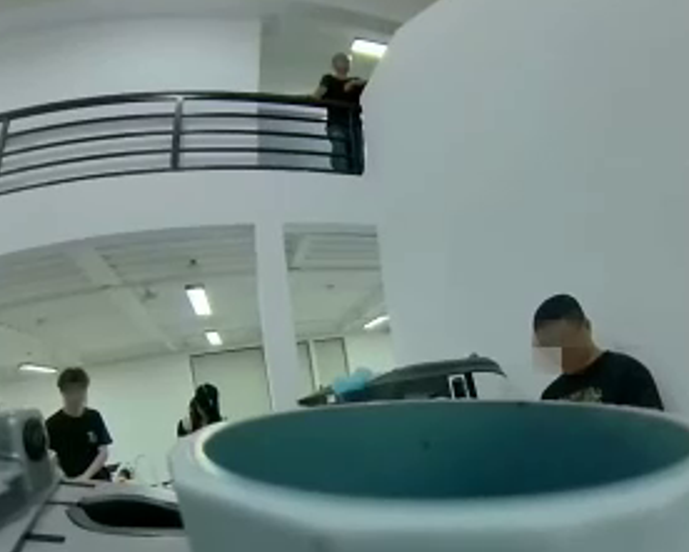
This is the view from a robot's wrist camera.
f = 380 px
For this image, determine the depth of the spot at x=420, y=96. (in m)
2.55 meters.
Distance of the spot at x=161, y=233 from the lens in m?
2.96 meters.
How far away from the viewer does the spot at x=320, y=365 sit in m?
5.65 meters.
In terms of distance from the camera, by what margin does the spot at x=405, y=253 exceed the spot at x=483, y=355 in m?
0.92 meters.
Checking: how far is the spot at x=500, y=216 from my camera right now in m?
1.72 meters.
